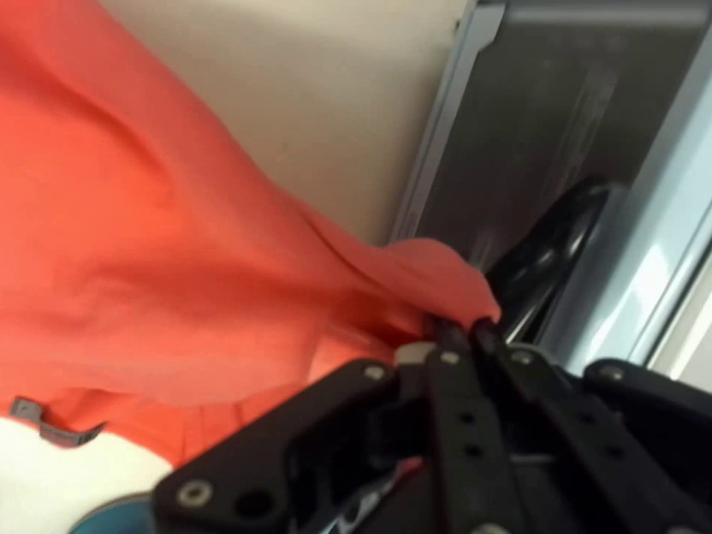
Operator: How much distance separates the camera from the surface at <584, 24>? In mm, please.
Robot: About 203 millimetres.
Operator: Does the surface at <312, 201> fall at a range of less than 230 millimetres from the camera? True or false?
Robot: False.
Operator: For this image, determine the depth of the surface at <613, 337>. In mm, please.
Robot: About 177 millimetres.
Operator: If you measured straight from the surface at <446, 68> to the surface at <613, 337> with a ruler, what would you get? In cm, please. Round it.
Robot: About 19 centimetres.
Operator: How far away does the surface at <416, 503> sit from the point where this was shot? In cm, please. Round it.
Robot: About 9 centimetres.
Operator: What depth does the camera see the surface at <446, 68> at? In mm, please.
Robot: About 305 millimetres.
